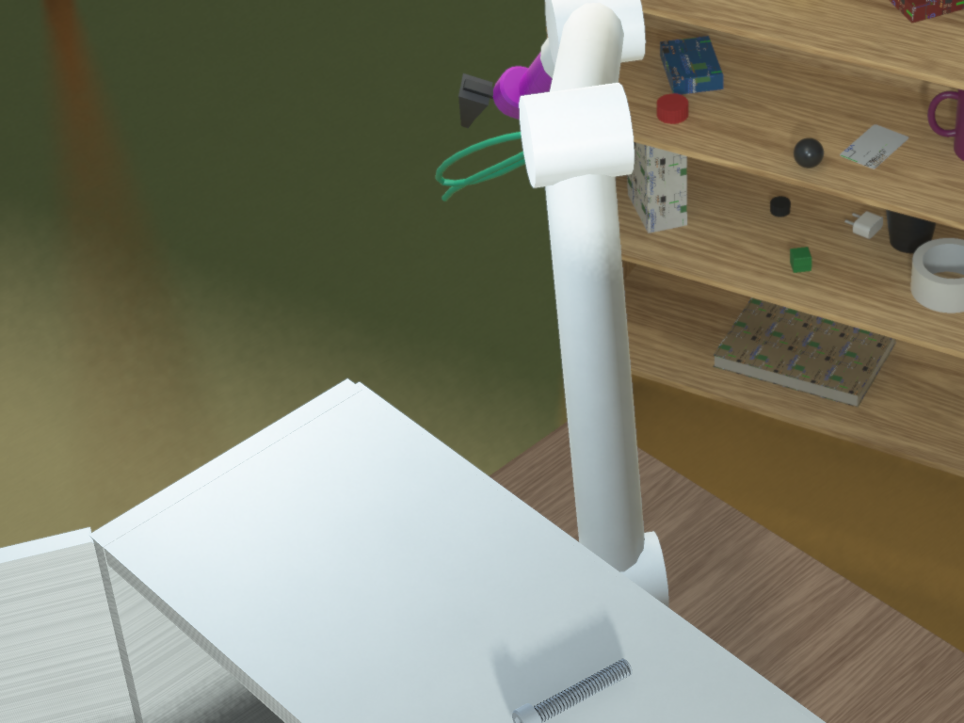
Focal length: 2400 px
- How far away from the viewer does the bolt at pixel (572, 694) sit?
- about 123 cm
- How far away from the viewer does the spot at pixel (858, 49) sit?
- about 295 cm
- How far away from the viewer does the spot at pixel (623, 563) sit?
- about 192 cm
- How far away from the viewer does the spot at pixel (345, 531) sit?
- about 135 cm
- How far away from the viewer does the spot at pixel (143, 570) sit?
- about 134 cm
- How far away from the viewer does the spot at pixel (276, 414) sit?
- about 346 cm
